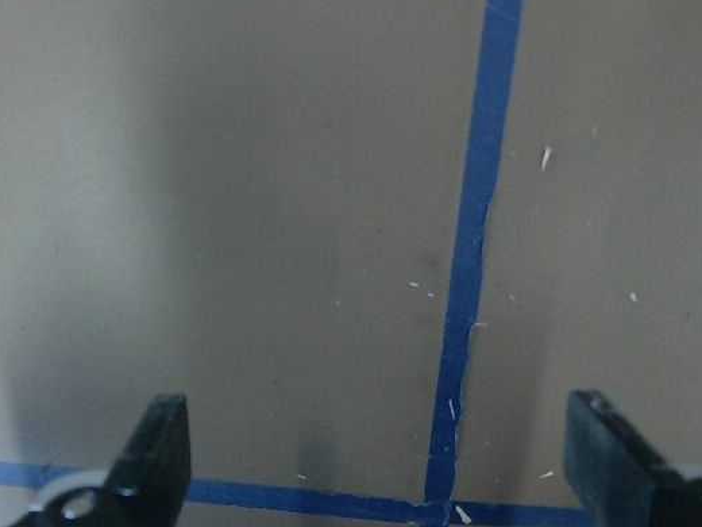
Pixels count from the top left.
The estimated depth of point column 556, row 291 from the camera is 7.6 inches.
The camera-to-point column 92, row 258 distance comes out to 7.7 inches.
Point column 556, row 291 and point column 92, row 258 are 5.7 inches apart.
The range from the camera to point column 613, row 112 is 7.0 inches.
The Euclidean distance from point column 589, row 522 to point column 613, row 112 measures 5.4 inches.
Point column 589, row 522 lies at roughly 8.7 inches from the camera.
